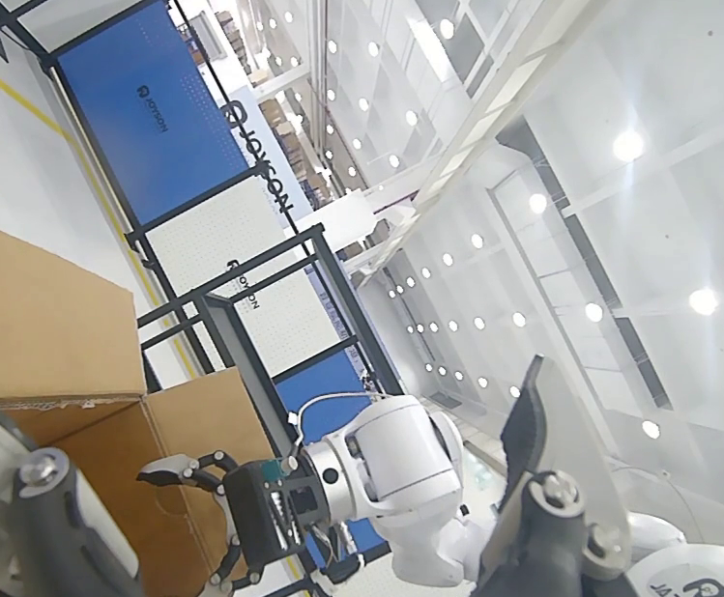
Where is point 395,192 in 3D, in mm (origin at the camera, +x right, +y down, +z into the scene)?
(468, -1495, 6841)

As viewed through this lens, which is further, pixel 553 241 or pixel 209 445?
pixel 553 241

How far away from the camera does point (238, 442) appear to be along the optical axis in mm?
519

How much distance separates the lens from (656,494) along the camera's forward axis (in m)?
6.042

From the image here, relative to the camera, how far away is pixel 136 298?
279.6 cm

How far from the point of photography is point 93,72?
320.8cm

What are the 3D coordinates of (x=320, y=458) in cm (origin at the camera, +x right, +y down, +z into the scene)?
(-3.6, 14.1, 39.9)

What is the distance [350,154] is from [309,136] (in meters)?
0.657

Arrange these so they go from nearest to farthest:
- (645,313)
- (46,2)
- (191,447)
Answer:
1. (191,447)
2. (46,2)
3. (645,313)

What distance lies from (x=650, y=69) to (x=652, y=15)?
18.43 inches

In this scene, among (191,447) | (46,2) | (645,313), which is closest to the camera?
(191,447)

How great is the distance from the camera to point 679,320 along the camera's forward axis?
5.537 m

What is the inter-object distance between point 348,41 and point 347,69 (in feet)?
1.114

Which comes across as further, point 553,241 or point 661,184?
point 553,241

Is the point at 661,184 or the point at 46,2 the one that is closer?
the point at 46,2

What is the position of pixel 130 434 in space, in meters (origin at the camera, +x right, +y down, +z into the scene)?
(-0.252, 0.147, 0.469)

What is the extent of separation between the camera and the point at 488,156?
659.1 cm

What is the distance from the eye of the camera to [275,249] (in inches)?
44.99

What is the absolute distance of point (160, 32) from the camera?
3246mm

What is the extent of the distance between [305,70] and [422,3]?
1670 mm

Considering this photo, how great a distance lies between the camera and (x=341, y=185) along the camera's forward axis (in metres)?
6.928

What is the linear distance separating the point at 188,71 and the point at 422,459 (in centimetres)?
354.6

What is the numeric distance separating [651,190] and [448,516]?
18.941 ft
